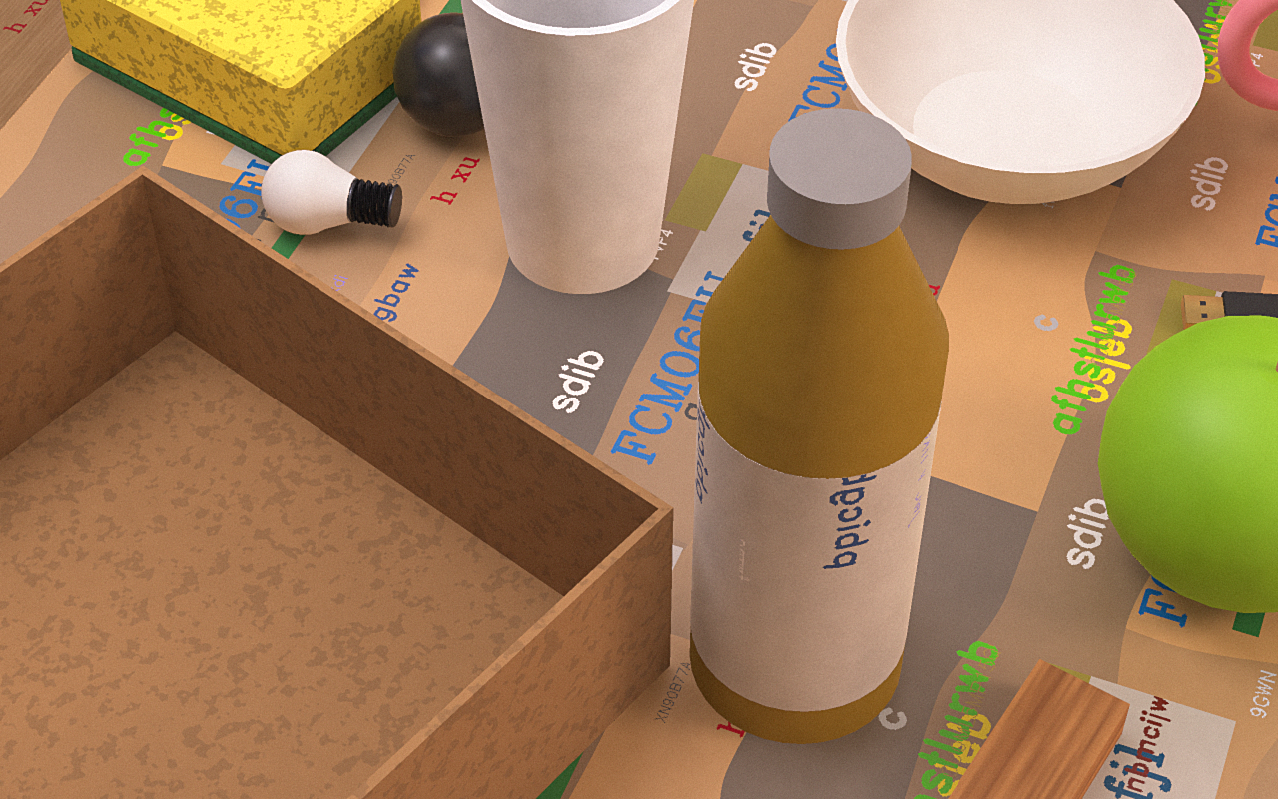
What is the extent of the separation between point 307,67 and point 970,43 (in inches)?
8.74

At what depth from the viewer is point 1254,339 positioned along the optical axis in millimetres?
603

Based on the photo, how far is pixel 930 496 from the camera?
2.170 feet

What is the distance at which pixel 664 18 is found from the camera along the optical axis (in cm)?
63.6

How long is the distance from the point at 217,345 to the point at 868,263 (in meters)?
0.256

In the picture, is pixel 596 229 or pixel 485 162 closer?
pixel 596 229

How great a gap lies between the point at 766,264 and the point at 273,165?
0.853ft

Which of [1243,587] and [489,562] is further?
[489,562]

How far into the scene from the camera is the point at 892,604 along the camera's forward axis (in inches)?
22.64

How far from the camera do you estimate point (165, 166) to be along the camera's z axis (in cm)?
75.3

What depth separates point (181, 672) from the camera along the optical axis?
616 mm

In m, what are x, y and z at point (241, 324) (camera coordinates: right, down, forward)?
(-0.114, -0.022, 0.667)

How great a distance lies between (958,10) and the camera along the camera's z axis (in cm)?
77.8

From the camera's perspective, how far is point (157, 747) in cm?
60.1

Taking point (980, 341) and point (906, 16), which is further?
point (906, 16)

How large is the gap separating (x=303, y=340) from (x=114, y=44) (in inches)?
6.83

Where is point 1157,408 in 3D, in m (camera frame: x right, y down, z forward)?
(0.134, 0.002, 0.600)
